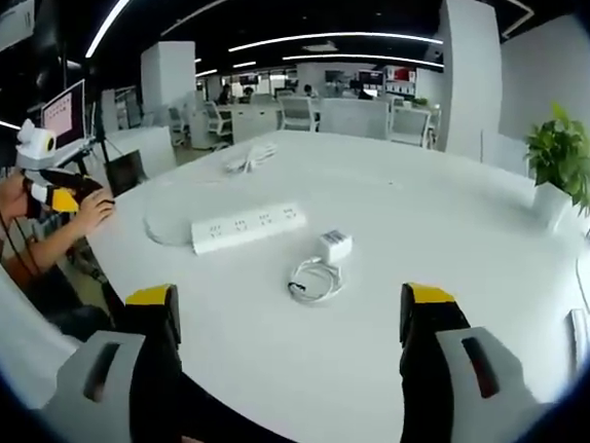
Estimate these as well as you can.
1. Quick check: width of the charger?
Approximately 5.5 cm
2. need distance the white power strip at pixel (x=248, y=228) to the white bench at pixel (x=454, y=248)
Approximately 37.8 cm
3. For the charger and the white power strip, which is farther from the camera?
The white power strip
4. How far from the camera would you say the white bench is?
Approximately 30.6 cm
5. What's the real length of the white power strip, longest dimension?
Approximately 20.4 cm
